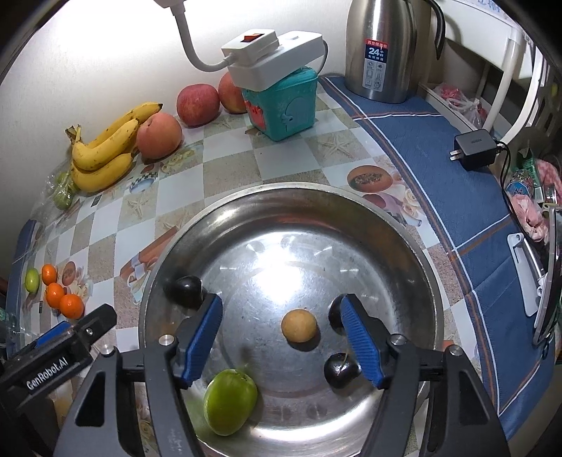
The camera's distance to the point at (x=193, y=284) comes out to 15.9 centimeters.
The camera's distance to the point at (x=182, y=115) comes out to 27.0 centimeters.
The camera's distance to the point at (x=303, y=242) comes out to 18.8 centimeters.
The camera's distance to the point at (x=167, y=198) comes out to 23.2 centimeters.
The camera's distance to the point at (x=340, y=395) comes out to 13.0 centimeters.
The camera's distance to the point at (x=244, y=250) comes out to 19.0 centimeters.
